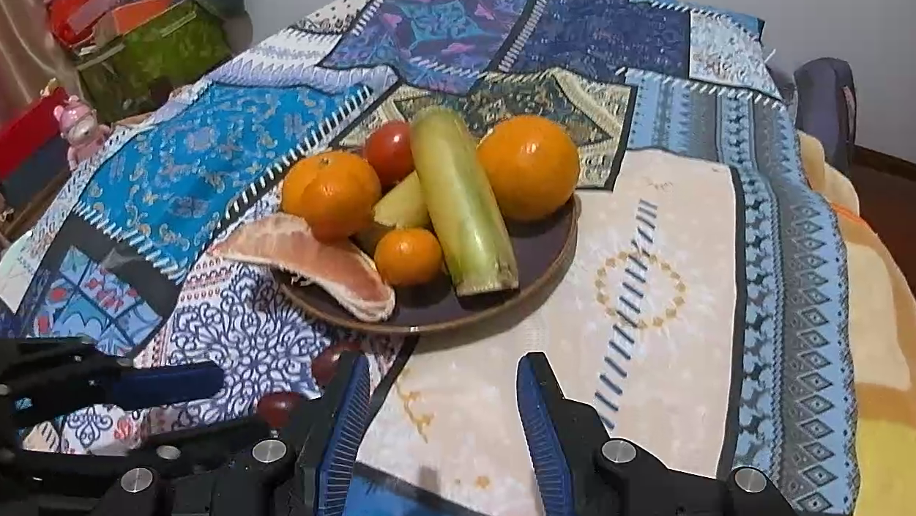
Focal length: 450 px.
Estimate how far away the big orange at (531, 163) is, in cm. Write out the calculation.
True span ≈ 6.1 cm
Endpoints: (512, 118), (553, 212)
Span in pixels = sqrt((553 - 512)^2 + (212 - 118)^2) = 103 px
Distance from the camera = focal length * true span / span in pixels = 450 * 6.1 / 103 = 26.7 cm
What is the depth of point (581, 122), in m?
0.382
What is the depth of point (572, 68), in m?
0.422
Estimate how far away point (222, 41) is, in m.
1.444
